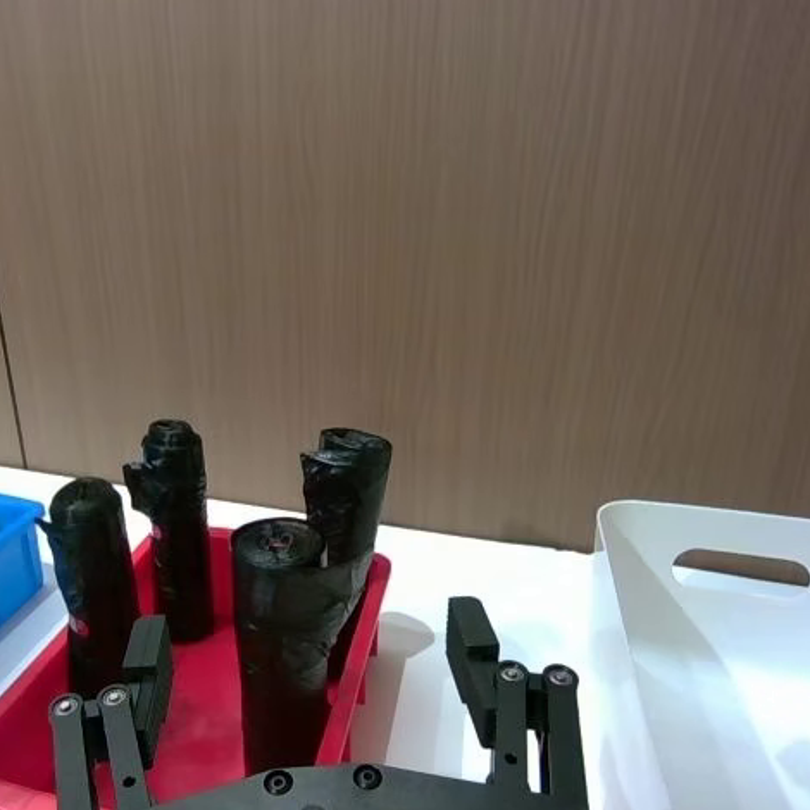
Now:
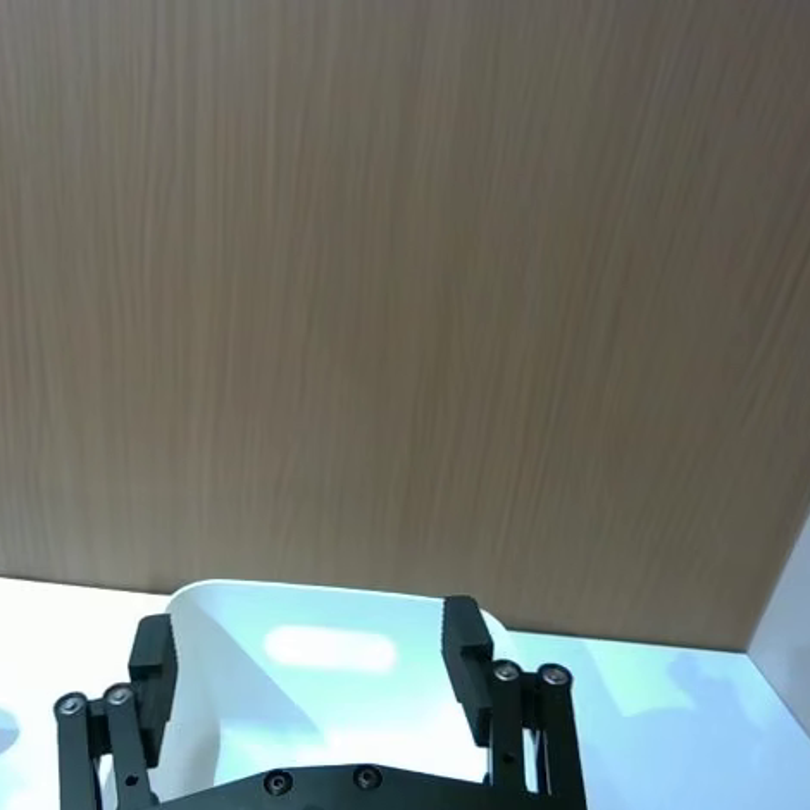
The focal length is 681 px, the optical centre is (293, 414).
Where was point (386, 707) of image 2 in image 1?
[800, 638]
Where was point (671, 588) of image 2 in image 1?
out of view
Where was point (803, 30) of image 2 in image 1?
out of view
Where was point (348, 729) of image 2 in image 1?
[754, 659]
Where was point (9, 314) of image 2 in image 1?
[413, 284]
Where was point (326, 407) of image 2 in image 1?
[707, 363]
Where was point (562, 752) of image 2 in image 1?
on the gripper
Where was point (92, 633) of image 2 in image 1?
[464, 568]
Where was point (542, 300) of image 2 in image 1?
out of view
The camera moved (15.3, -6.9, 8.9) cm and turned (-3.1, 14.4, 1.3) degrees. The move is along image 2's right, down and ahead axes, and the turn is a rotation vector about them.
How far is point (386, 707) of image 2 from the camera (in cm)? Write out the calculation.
Match in image 1: (800, 638)
Lens distortion: small
With the camera's turn undone = (800, 638) rotated by (3.1, -14.4, -1.3) degrees = (571, 563)
Disparity in x = 571 − 386 = 185 px
Pixels from centre = 571 − 293 = 278 px
Depth = (focal length × move right − pixels from centre × move ahead) / disparity = (681 × 15.3 − 278 × 8.9) / 185 = (10419.3 − 2474.2) / 185 = 7945.1 / 185 = 42.9 cm
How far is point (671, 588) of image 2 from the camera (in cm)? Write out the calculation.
Match in image 1: out of view, so can't triangulate
Depth ≈ 51.6 cm
